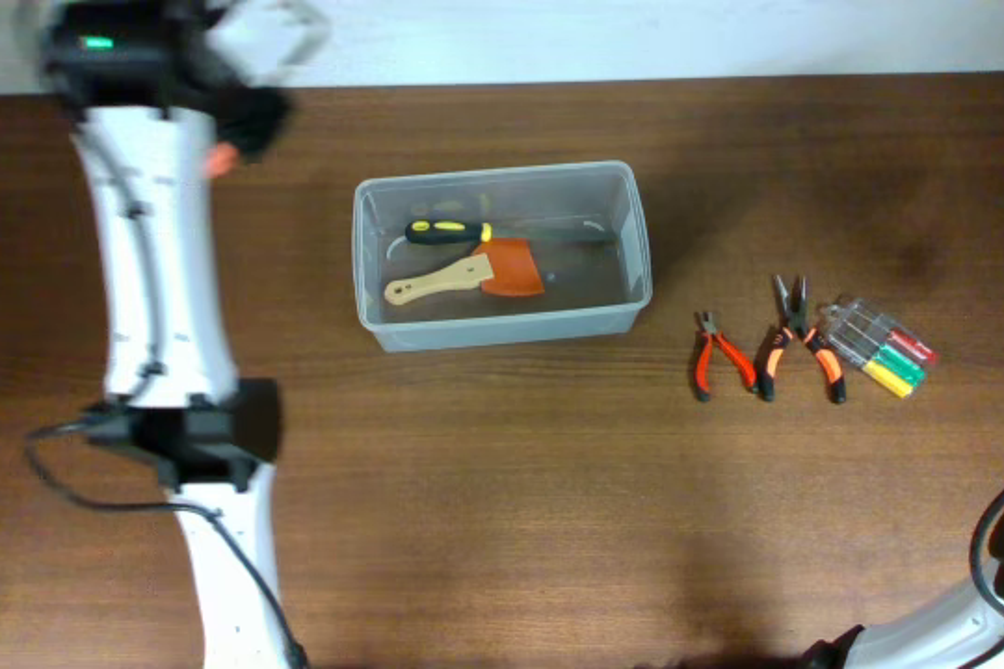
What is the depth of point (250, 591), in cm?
63.6
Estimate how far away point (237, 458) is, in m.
0.585
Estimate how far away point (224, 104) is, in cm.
60.7
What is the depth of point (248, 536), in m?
0.624
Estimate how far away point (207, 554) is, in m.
0.619
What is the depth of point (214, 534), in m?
0.613
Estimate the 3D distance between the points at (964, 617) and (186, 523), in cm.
53.9
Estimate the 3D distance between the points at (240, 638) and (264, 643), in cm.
2.0
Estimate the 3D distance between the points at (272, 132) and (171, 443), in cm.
25.5
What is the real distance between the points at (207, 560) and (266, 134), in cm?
32.9
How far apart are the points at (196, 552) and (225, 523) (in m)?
0.037
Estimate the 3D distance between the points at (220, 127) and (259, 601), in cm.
36.9
